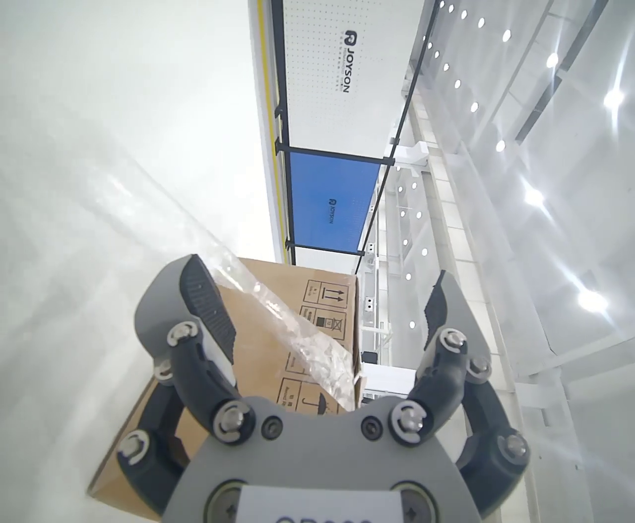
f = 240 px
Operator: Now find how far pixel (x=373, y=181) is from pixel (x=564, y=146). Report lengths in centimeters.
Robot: Just about 669.1 cm.
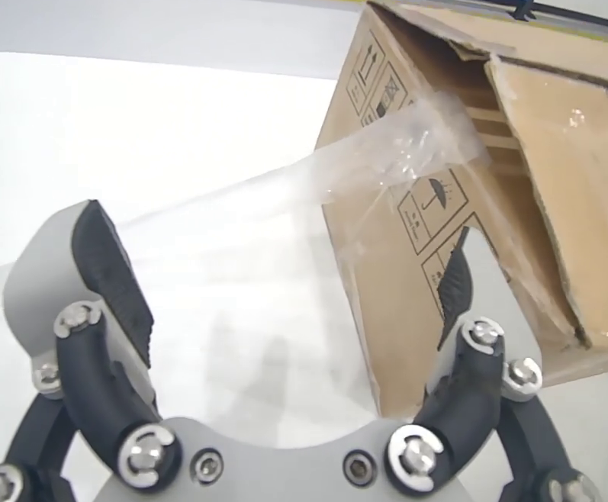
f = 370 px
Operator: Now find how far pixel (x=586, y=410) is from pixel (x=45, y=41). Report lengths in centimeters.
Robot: Just about 180.4 cm.
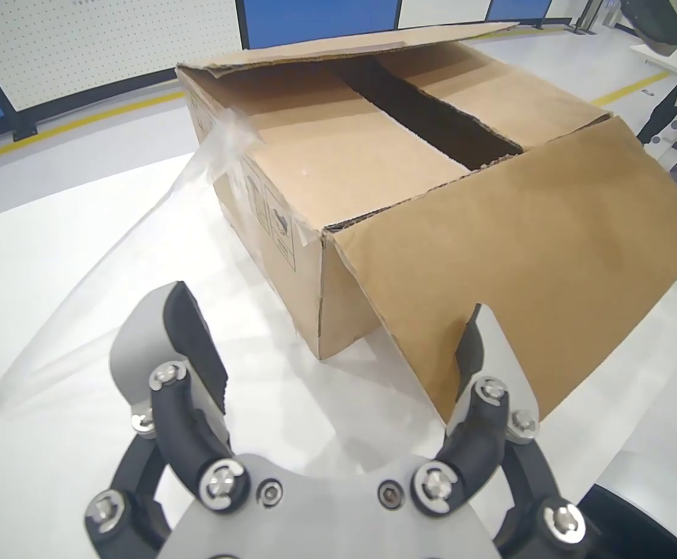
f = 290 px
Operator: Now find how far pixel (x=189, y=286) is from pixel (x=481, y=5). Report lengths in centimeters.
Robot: Just about 421.1 cm.
